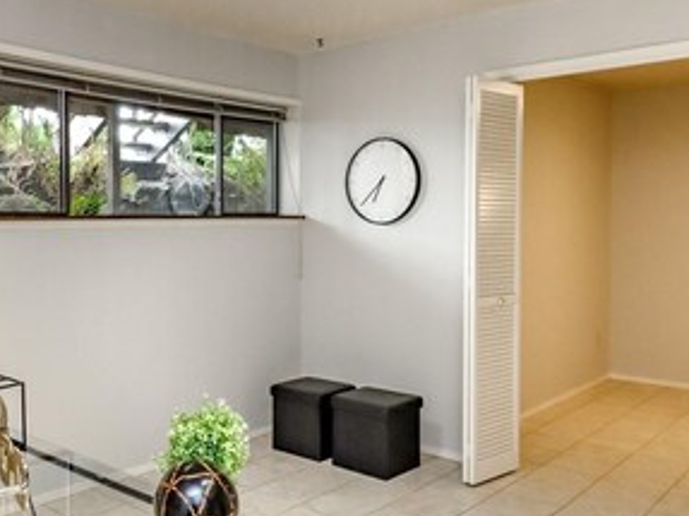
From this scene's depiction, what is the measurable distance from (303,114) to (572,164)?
7.66ft

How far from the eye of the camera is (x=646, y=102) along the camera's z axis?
6.79 meters

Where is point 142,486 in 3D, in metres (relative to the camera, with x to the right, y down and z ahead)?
(-0.58, 0.65, 2.02)

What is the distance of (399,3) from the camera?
13.0 feet

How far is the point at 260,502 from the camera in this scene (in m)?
3.64

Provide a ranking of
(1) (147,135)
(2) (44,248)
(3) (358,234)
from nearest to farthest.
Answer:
(2) (44,248), (1) (147,135), (3) (358,234)

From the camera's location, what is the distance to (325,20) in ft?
13.8

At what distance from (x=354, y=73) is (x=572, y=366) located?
3077 mm

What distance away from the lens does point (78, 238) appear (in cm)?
349

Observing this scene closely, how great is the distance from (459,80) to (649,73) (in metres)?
2.28

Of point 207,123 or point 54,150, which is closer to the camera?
point 54,150

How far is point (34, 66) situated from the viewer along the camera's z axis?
11.0 feet

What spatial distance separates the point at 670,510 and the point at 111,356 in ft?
9.30

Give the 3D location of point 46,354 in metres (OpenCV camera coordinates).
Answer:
(-1.44, 0.47, 3.34)

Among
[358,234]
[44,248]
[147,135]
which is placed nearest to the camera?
[44,248]

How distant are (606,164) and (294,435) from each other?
3906 mm

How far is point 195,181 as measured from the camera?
4368 mm

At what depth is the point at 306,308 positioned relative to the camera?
5067mm

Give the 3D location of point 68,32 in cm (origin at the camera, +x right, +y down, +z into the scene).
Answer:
(-137, -112, 343)

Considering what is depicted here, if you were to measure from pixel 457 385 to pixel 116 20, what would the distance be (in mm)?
2803

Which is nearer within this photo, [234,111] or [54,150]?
[54,150]

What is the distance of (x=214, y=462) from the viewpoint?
165cm
